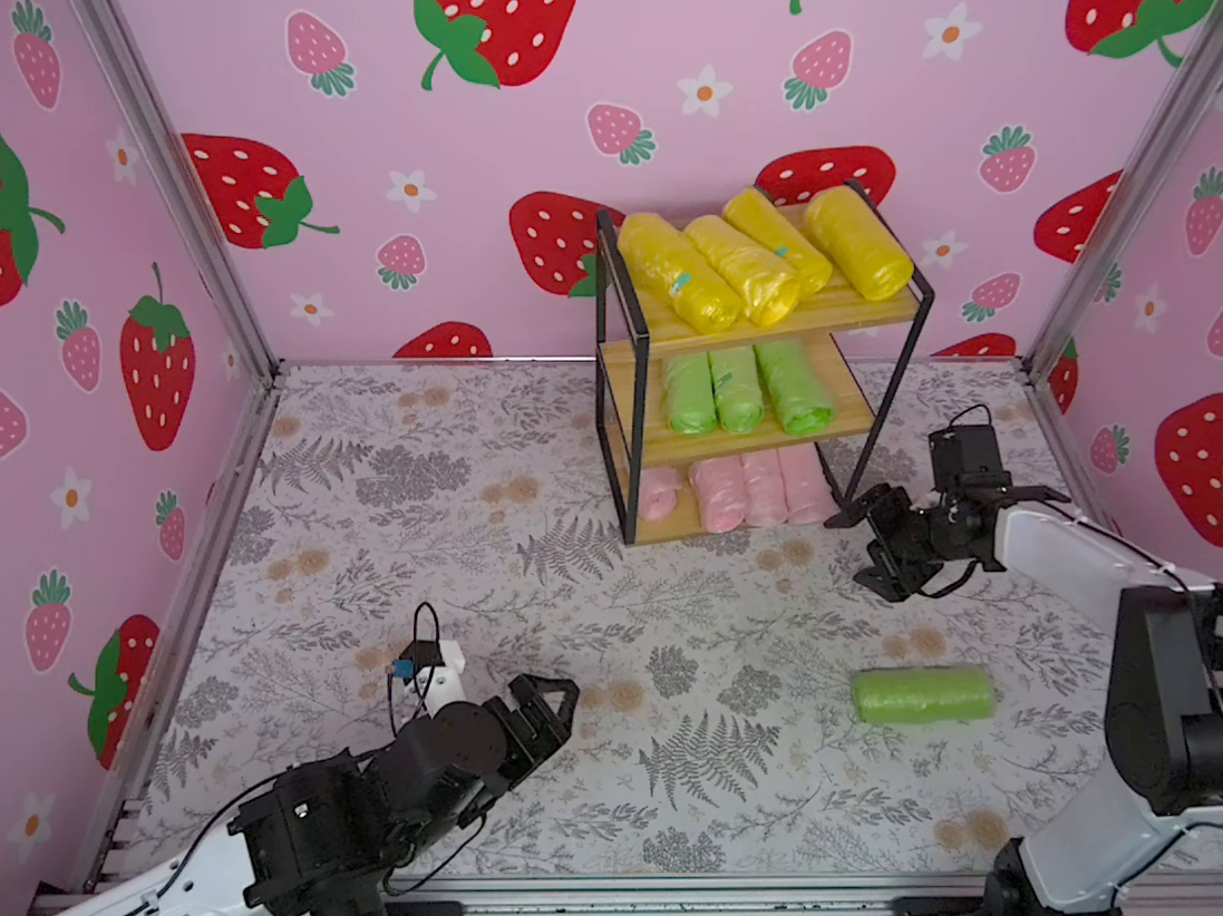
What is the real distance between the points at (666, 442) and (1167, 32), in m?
0.711
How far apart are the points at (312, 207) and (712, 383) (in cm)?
57.8
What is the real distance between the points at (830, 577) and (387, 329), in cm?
72.2
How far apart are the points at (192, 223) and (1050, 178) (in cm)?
110.0
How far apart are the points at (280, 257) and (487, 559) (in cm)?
51.1
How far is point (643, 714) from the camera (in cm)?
89.5
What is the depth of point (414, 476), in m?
1.104
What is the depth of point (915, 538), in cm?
82.2
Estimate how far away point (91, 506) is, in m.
0.860
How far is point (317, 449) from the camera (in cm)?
113.5
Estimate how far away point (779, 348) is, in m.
0.957
